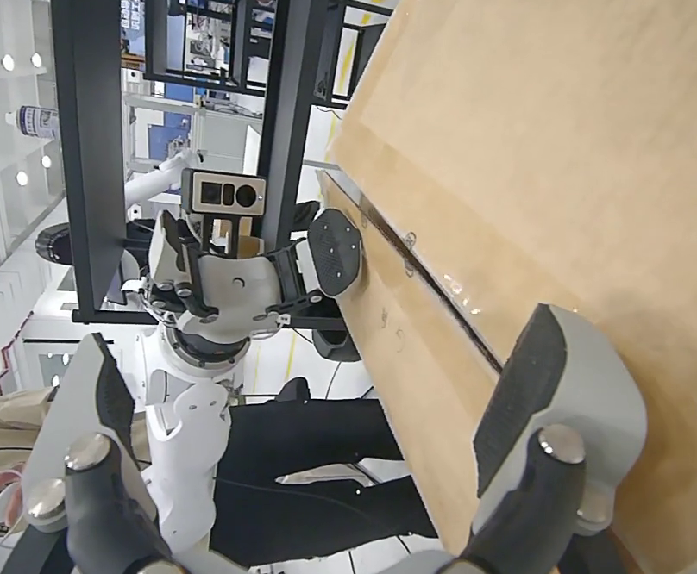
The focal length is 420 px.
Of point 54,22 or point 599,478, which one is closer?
point 599,478

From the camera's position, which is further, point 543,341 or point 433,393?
point 433,393

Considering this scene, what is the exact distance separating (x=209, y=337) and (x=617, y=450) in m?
0.276

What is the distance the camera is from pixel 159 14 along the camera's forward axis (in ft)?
4.022

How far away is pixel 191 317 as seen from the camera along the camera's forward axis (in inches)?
10.97

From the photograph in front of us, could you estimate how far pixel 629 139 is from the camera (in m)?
0.102

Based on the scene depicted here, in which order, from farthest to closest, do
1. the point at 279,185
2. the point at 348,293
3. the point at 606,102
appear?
the point at 279,185 → the point at 348,293 → the point at 606,102

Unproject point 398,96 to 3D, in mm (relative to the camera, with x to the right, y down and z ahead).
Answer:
(28, -110, 242)

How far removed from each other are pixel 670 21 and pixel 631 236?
0.060 metres

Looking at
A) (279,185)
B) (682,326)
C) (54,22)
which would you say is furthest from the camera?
(279,185)

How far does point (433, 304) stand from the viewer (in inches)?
6.99

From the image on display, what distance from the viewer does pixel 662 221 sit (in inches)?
3.60

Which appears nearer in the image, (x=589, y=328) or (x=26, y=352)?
(x=589, y=328)

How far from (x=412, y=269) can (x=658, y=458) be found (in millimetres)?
131

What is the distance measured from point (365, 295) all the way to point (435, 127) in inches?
4.45

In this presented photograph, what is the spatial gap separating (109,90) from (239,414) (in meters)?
0.655

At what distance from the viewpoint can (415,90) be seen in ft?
0.675

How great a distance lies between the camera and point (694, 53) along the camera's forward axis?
0.313 feet

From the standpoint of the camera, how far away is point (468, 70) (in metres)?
0.169

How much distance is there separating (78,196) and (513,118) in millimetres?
637

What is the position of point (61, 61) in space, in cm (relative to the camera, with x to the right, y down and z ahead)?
(-37.5, -29.2, 51.1)

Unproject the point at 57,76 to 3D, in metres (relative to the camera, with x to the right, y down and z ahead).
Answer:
(-0.385, -0.276, 0.518)

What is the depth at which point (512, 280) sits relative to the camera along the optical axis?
0.424 feet
